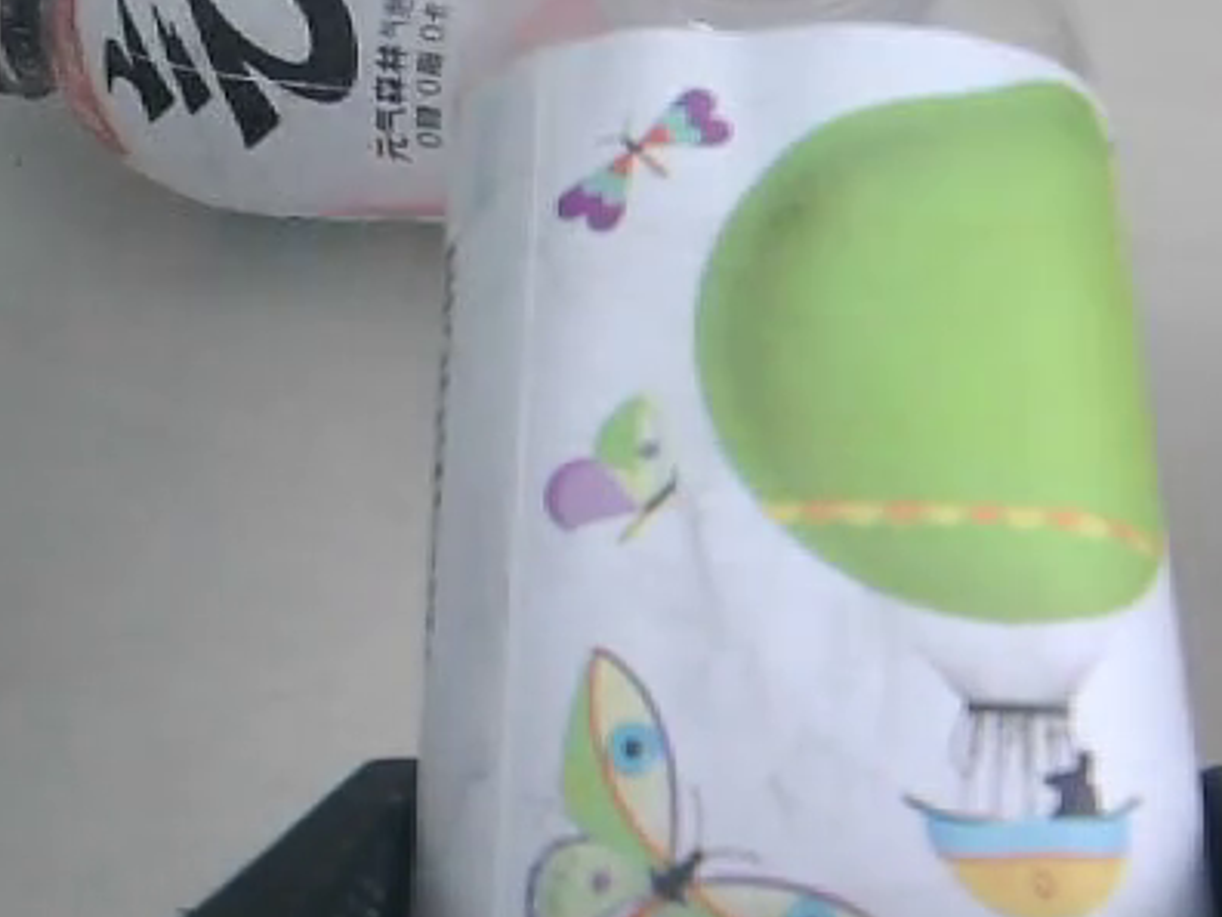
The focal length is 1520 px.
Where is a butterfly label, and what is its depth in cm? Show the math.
Position in the image: (597, 202)
Opposite edges: (567, 221), (718, 104)
Size in pixels = sqrt((718 - 567)^2 + (221 - 104)^2) = 191 px
Physical size ≈ 1.4 cm
Distance = focal length * physical size / size in pixels = 1520 * 1.4 / 191 = 11.1 cm
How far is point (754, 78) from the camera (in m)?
0.11
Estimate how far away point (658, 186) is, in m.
0.11
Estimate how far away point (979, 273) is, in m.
0.10
